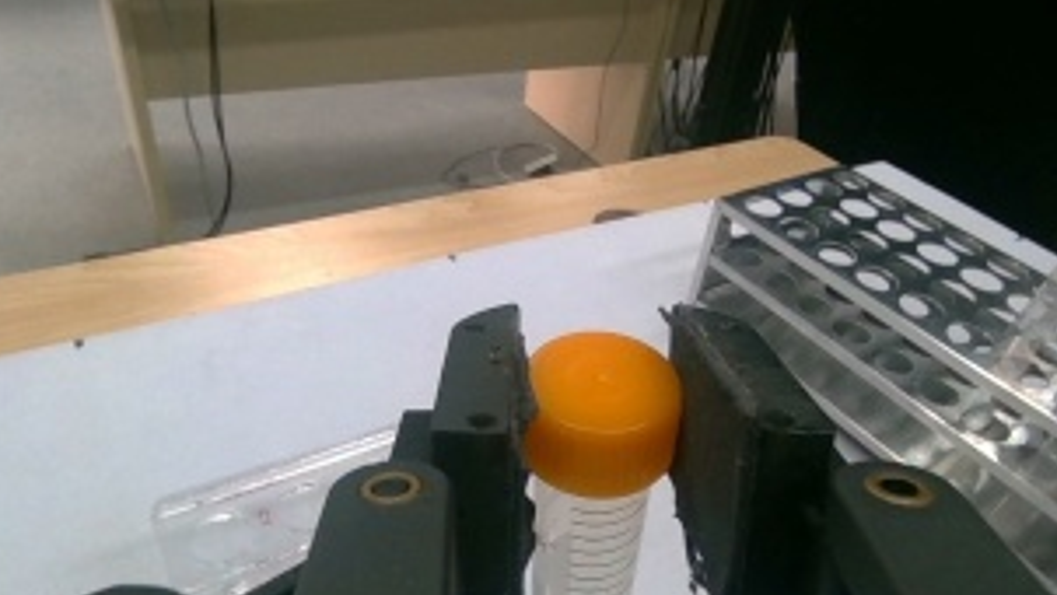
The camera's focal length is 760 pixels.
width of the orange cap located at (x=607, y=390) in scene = 16 millimetres
